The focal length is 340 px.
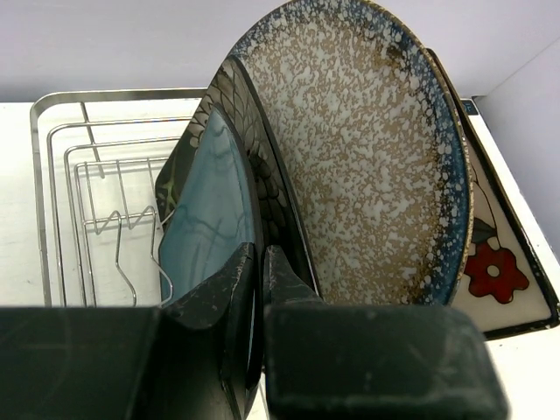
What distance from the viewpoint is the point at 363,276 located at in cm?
21.0

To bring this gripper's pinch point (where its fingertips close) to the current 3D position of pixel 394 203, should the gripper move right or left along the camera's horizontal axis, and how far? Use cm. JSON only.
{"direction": "right", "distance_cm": 7.3}

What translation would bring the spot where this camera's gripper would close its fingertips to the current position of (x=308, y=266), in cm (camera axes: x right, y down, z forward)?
(2.3, 1.0, 2.7)

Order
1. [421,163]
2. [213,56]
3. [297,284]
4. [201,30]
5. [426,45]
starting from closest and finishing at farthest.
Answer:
1. [297,284]
2. [421,163]
3. [201,30]
4. [213,56]
5. [426,45]

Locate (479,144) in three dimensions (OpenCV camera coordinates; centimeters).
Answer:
(13.8, -4.6, 22.8)

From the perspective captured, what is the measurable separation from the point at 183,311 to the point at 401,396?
0.056m

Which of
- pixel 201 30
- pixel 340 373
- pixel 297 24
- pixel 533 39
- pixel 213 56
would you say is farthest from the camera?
pixel 533 39

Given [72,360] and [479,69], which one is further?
[479,69]

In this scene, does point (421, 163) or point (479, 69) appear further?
point (479, 69)

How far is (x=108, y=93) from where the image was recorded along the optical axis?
28.6 centimetres

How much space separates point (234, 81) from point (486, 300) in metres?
0.222

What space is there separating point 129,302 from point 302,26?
0.286m

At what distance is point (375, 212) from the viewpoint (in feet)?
0.661

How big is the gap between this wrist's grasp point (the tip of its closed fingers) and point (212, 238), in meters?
0.062

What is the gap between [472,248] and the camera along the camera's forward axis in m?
0.237

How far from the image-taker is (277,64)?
10.30 inches

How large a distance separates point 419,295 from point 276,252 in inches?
3.68

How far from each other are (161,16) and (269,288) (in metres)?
0.340

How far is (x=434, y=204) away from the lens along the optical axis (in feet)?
0.562

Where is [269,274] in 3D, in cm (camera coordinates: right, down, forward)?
(-0.1, 1.9, 10.5)

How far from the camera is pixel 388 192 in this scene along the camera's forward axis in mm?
194

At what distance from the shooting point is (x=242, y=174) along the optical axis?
0.525 feet

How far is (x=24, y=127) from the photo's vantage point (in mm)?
365

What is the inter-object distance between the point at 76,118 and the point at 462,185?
39.8cm

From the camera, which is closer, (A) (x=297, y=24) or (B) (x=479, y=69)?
(A) (x=297, y=24)

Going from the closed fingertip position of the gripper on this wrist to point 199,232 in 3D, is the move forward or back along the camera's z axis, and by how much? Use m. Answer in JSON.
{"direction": "forward", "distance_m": 0.070}

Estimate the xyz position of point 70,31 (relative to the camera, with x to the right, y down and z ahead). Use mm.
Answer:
(-195, -174, 326)
